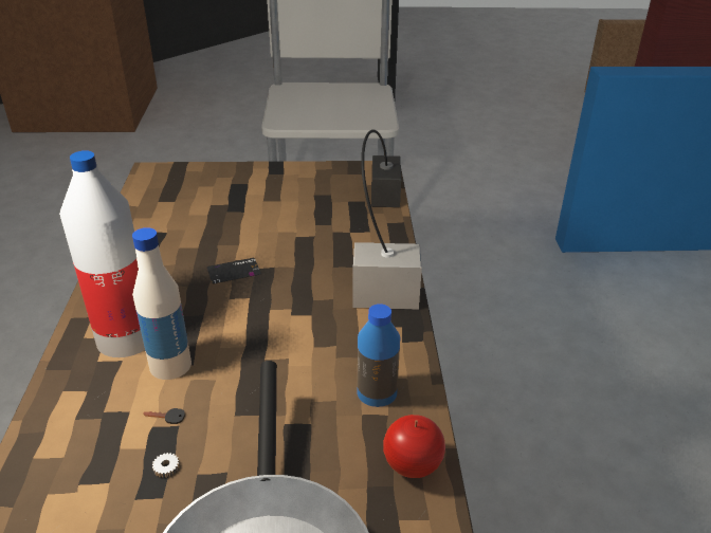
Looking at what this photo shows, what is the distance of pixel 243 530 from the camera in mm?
812

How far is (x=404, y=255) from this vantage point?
1.12m

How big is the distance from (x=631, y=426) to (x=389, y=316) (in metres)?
1.19

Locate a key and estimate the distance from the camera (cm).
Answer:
(169, 416), 95.5 cm

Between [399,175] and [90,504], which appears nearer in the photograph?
[90,504]

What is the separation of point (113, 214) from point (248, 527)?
436mm

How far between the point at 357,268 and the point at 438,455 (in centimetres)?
35.8

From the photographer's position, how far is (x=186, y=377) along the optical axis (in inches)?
40.19

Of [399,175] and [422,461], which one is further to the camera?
[399,175]

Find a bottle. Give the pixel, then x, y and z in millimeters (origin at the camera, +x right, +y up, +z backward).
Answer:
(378, 359), at (30, -122, -921)

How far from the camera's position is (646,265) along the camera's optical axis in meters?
2.41

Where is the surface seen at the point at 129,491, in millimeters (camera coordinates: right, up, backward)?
(-276, -275, -860)

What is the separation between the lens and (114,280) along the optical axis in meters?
0.98

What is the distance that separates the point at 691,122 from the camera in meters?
2.19

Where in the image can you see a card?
(233, 270)

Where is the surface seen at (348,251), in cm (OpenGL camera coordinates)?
(-1.2, 2.8, -128.9)

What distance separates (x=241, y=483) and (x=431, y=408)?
0.29 metres

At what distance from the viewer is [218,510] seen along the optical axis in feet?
2.65

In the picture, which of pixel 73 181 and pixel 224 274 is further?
pixel 224 274

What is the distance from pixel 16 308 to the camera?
2199mm
